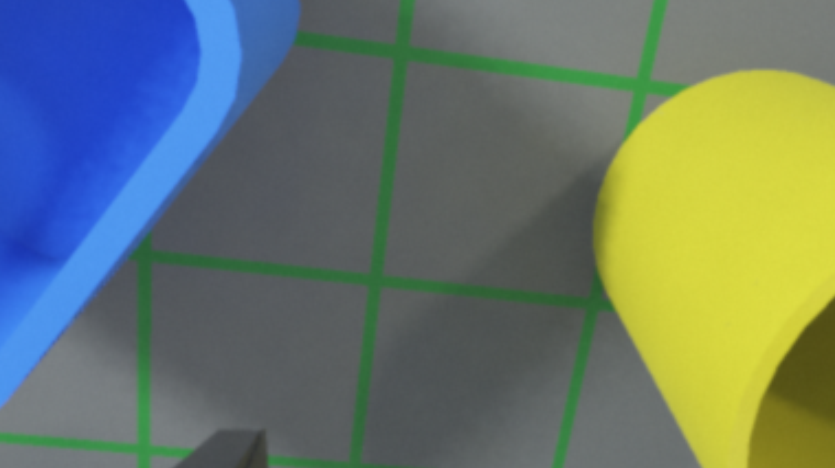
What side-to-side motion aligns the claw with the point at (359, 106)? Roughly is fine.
left 4 cm

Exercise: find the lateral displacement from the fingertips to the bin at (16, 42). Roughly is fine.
left 12 cm

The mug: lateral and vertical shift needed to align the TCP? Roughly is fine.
right 3 cm / up 4 cm

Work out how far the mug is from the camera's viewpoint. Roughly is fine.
approximately 13 cm

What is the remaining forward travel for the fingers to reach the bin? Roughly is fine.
approximately 8 cm

